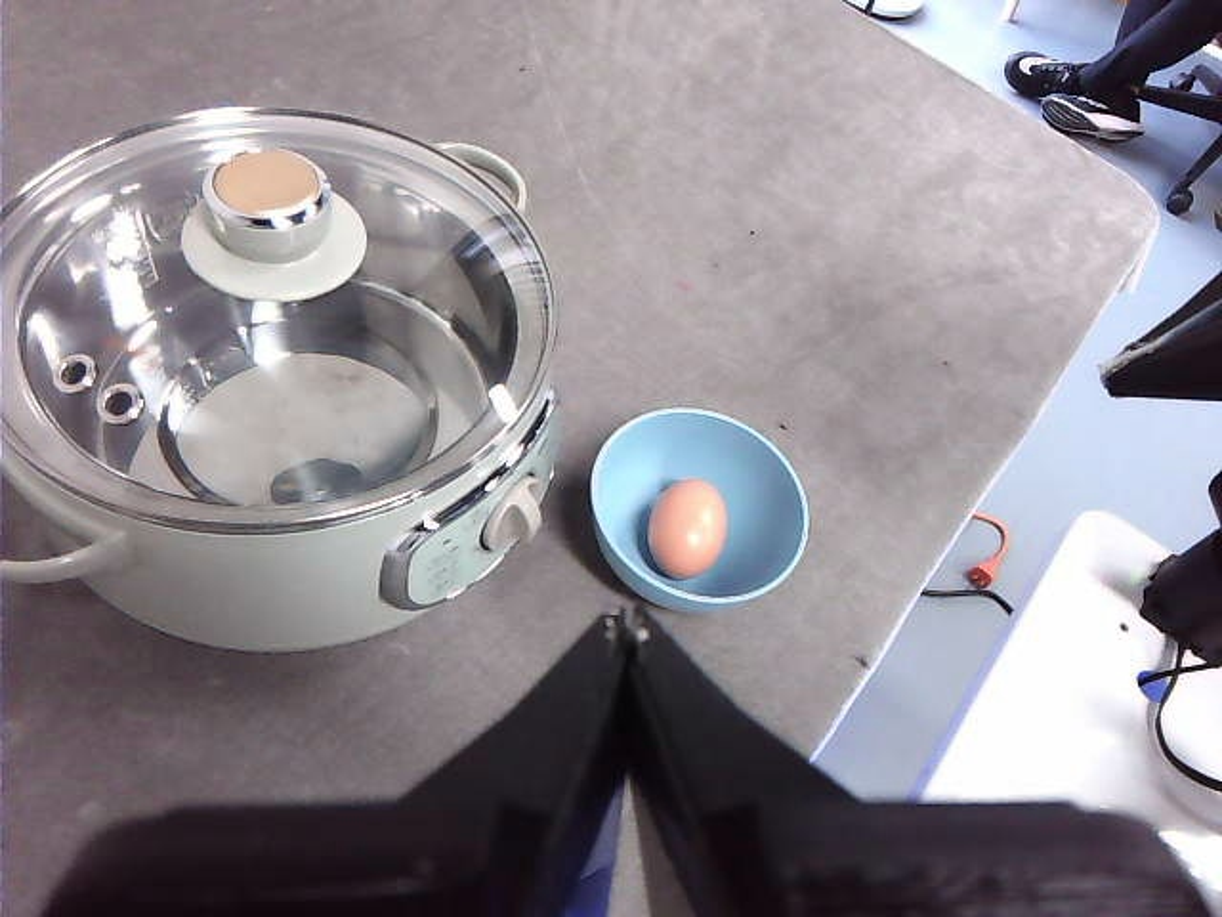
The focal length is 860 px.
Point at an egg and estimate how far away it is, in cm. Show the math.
Location: (690, 520)
Edges: (687, 480), (687, 577)
Size in pixels = 577 - 480 = 97 px
True size ≈ 5.4 cm
Depth = focal length × true size / size in pixels = 860 × 5.4 / 97 = 47.9 cm
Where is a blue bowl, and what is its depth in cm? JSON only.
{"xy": [663, 447], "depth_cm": 49.6}
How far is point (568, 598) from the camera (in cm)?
47.3
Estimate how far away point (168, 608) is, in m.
0.368
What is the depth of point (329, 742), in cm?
41.1
